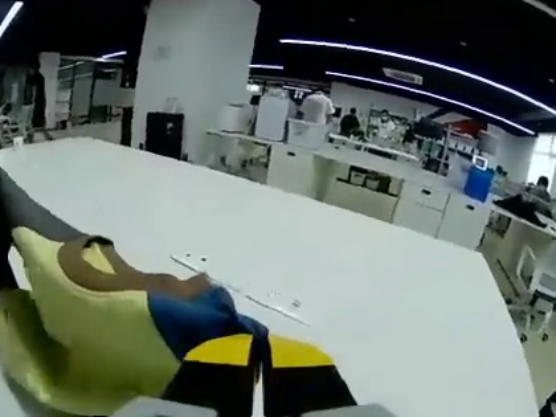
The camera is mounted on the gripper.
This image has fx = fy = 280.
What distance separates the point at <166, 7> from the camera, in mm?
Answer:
2416 millimeters.
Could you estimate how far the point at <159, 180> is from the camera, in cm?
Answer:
95.0 centimeters.
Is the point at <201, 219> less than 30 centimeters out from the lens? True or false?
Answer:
False.
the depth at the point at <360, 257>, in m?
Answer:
0.657 meters.
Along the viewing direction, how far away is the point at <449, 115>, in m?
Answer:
5.065 meters.
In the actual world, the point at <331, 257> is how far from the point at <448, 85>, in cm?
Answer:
624.3 centimeters.
